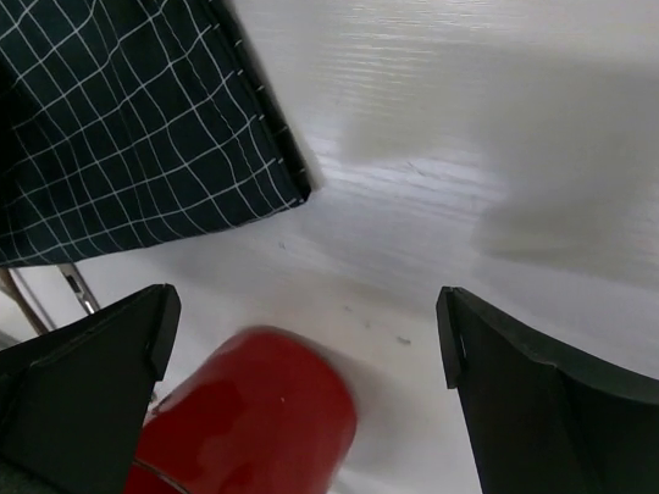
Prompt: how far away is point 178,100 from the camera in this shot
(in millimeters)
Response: 176 mm

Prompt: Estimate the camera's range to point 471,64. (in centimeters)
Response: 12.9 cm

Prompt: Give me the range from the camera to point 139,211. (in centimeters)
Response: 22.6 cm

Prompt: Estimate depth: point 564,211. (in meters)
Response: 0.138 m

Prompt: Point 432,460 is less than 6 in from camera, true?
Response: no

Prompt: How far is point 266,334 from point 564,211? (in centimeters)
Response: 14.6 cm

